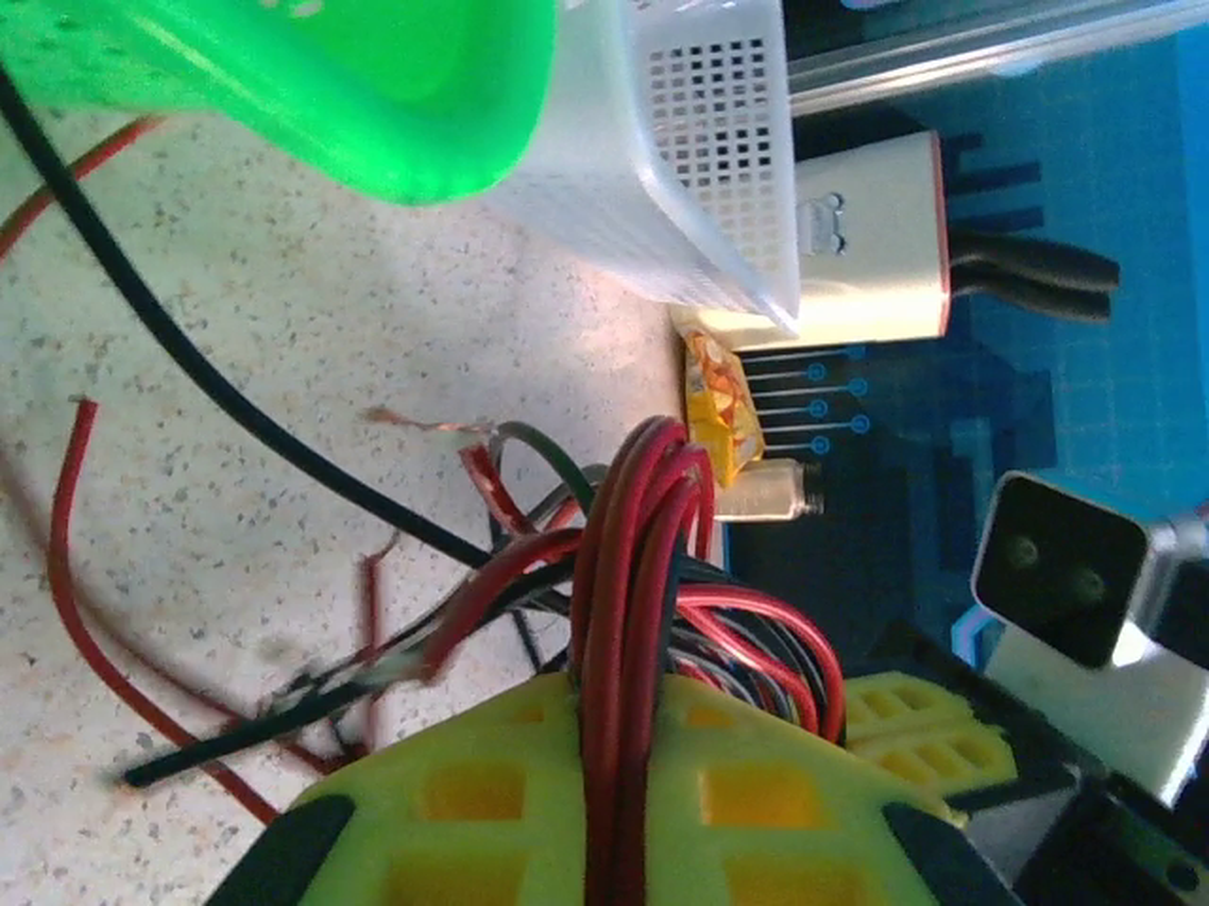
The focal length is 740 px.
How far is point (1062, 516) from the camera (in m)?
0.184
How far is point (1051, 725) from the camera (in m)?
0.189
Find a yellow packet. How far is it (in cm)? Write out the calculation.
Position in the image: (724, 423)
Edges: (696, 329), (737, 472)
Size in the image = sqrt((737 - 696)^2 + (472 - 329)^2) = 149 px
Actual size ≈ 11.5 cm
Depth = focal length * actual size / size in the image = 740 * 11.5 / 149 = 57.1 cm
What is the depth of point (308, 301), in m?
0.226
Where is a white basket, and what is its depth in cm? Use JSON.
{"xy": [656, 168], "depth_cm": 21.0}
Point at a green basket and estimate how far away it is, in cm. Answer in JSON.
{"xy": [408, 99], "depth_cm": 12.3}
